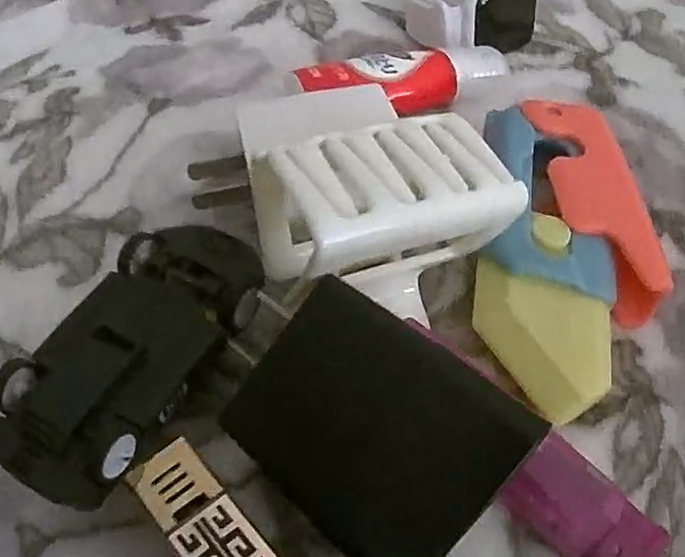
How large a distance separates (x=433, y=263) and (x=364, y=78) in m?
0.071

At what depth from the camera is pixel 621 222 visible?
5.95 inches

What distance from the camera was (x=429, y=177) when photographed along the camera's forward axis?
12.2cm

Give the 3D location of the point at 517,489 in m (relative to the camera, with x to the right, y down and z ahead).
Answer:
(0.038, 0.044, 0.120)

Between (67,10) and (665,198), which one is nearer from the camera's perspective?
(665,198)

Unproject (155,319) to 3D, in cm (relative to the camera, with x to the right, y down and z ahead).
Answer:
(-4.0, 0.8, 12.7)

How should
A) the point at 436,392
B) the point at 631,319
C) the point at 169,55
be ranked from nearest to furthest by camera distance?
the point at 436,392 → the point at 631,319 → the point at 169,55

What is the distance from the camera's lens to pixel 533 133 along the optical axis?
0.171 m

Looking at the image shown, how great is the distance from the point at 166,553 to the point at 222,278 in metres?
0.063

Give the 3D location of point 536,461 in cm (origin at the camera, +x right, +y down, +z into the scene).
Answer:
(4.3, 3.8, 12.2)

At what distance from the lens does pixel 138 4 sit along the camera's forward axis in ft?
0.837

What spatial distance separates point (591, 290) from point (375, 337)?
64 mm

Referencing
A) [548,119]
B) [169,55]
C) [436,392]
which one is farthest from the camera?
[169,55]

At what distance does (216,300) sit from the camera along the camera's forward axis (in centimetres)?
13.3

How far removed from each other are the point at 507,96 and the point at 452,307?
9.7 cm

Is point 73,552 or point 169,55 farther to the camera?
point 169,55

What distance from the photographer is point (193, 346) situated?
0.406 feet

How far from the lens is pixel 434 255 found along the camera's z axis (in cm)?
14.2

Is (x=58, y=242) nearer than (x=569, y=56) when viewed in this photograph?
Yes

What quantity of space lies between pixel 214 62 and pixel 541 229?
0.460ft

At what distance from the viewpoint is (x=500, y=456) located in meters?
0.096

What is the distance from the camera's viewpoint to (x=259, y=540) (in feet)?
0.338

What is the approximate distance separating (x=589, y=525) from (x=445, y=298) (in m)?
0.068
